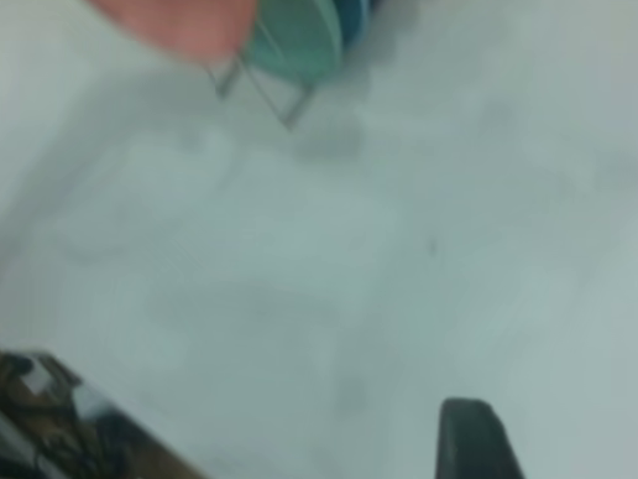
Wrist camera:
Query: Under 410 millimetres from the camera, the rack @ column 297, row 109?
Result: No
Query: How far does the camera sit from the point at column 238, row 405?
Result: About 575 millimetres
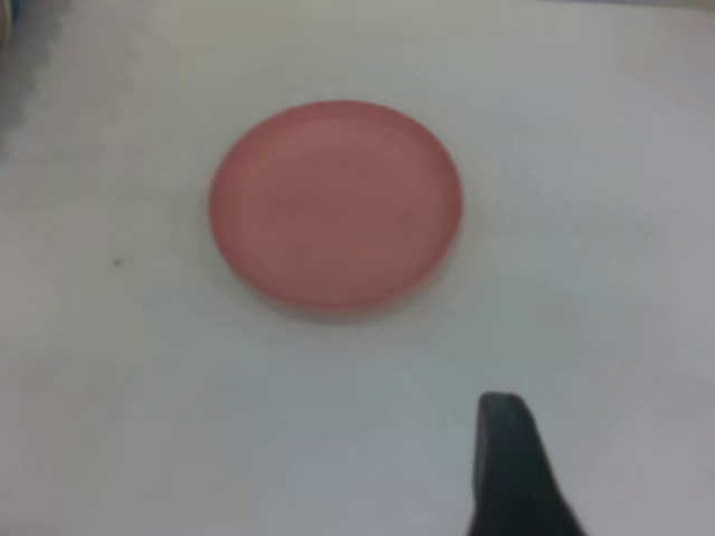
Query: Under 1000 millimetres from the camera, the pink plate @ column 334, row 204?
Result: Yes
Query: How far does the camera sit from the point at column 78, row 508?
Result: About 456 millimetres
